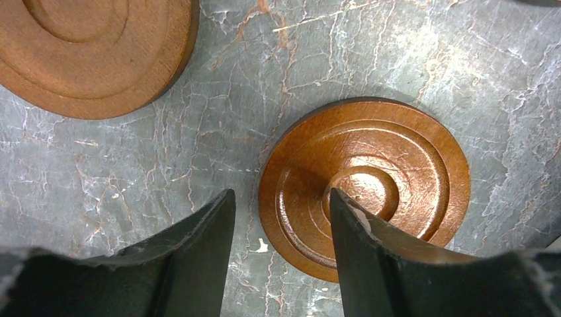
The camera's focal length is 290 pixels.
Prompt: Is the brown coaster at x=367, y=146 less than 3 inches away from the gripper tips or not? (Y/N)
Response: Y

